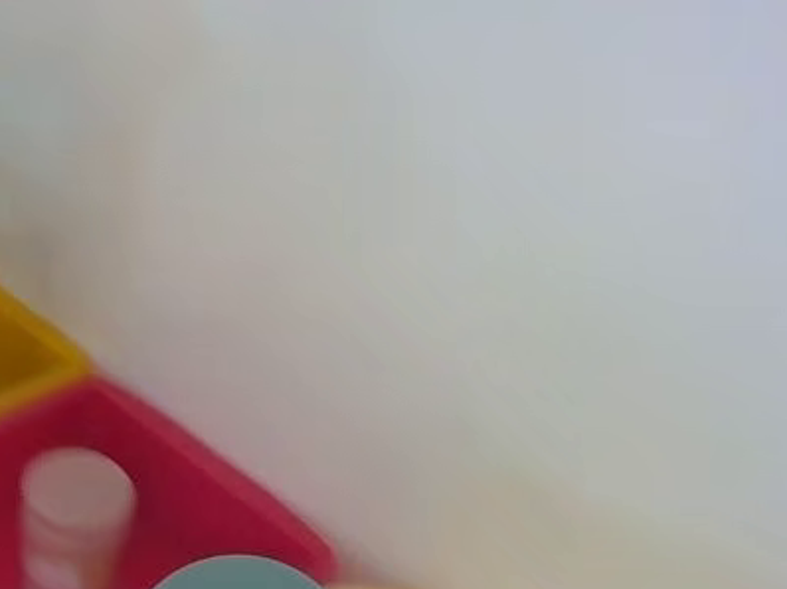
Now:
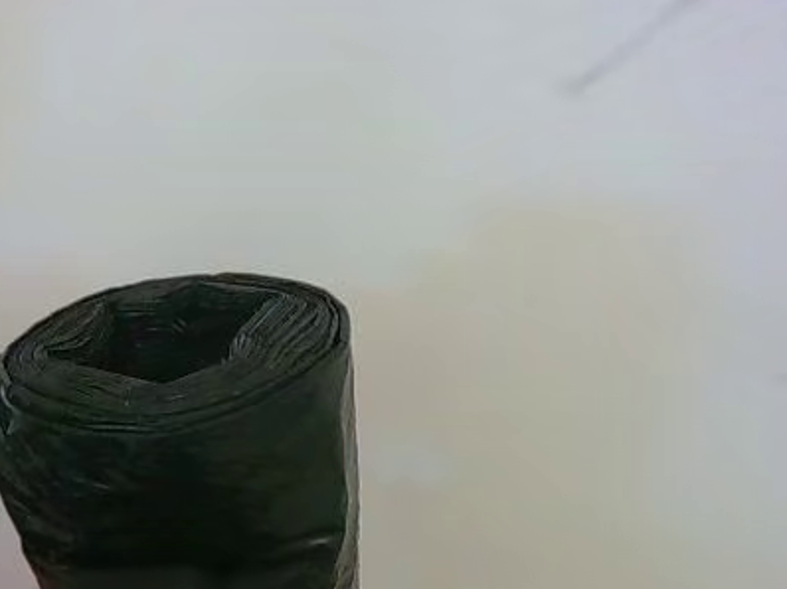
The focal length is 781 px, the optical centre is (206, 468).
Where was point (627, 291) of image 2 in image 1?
out of view
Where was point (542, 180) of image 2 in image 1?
out of view
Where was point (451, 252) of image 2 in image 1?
out of view
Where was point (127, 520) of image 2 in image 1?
moved
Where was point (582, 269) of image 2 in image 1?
out of view
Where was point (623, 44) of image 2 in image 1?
out of view
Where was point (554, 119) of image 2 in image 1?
out of view
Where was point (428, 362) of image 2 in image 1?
out of view
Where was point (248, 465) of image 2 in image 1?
moved
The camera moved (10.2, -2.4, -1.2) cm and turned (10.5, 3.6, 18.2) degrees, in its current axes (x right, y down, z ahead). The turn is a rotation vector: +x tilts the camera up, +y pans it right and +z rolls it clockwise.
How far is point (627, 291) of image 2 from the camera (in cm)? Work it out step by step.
In image 1: out of view, so can't triangulate
Depth by eye: about 21.0 cm
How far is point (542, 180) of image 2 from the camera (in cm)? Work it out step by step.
In image 1: out of view, so can't triangulate
Depth by eye: about 20.6 cm
